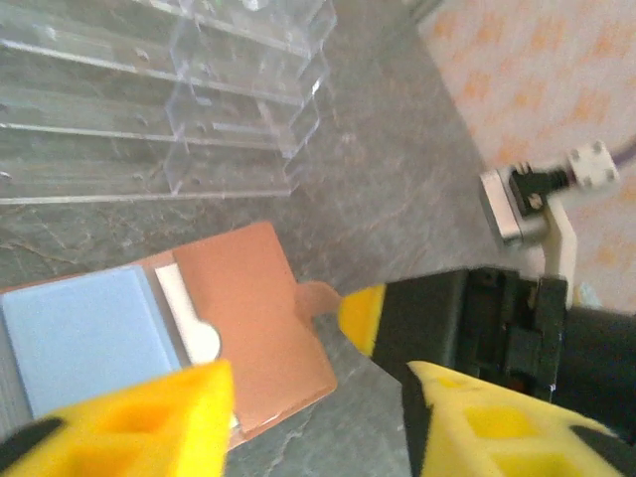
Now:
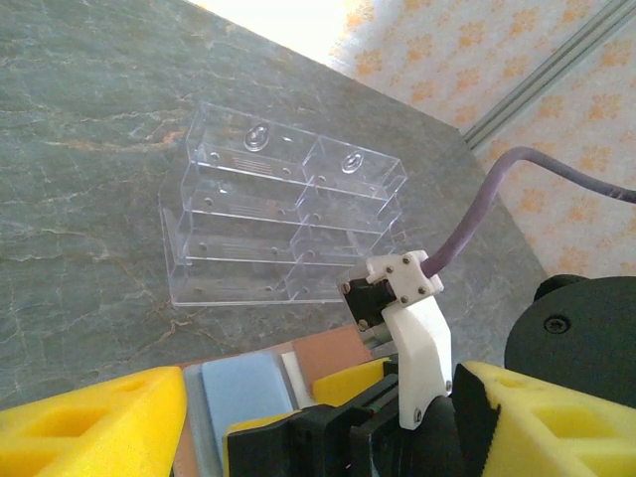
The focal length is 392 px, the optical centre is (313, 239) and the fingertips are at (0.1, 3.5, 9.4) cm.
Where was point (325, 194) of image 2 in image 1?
[215, 34]
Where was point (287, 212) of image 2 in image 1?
[153, 56]
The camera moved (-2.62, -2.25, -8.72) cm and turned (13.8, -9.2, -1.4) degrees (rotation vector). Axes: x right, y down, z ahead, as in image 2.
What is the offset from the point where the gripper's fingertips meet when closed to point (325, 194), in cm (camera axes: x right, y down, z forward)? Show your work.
Same point in image 1: (215, 34)
Lens distortion: small
Corrected for the turn = (215, 34) rotated by (-13.8, 9.2, 1.4) degrees = (289, 145)
Shift in y = 145 - 194 = -49 px
Pixels from centre = 145 - 239 = -94 px
Depth = (focal length × move down - pixels from centre × move ahead) / shift = (392 × (-2.25) - (-94) × (-8.72)) / (-49) = (-882 - 819.68) / (-49) = -1701.68 / (-49) = 34.7 cm
Right of the camera = (x - centre x) × depth / focal length = (325 - 313) × 34.7 / 392 = 1.1 cm
Down from the camera = (y - centre y) × depth / focal length = (194 - 239) × 34.7 / 392 = -4.0 cm
Offset = (right, down, depth) - fingertips = (1.1, -4.0, 34.7) - (0.1, 3.5, 9.4) = (1.0, -7.5, 25.3) cm
Would closing now pinch that exact spot? no
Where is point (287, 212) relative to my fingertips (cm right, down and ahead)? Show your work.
Same point in image 1: (153, 56)
Lens distortion: small
Corrected for the turn = (153, 56) rotated by (-13.8, 9.2, 1.4) degrees = (234, 164)
Shift in x = 234 - 287 = -53 px
Pixels from centre = 234 - 313 = -79 px
Depth = (focal length × move right - pixels from centre × move ahead) / shift = (392 × (-2.62) - (-79) × (-8.72)) / (-53) = (-1027.04 - 688.88) / (-53) = -1715.92 / (-53) = 32.4 cm
Right of the camera = (x - centre x) × depth / focal length = (287 - 313) × 32.4 / 392 = -2.1 cm
Down from the camera = (y - centre y) × depth / focal length = (212 - 239) × 32.4 / 392 = -2.2 cm
Offset = (right, down, depth) - fingertips = (-2.1, -2.2, 32.4) - (0.1, 3.5, 9.4) = (-2.2, -5.7, 23.0) cm
Would closing now pinch that exact spot? no
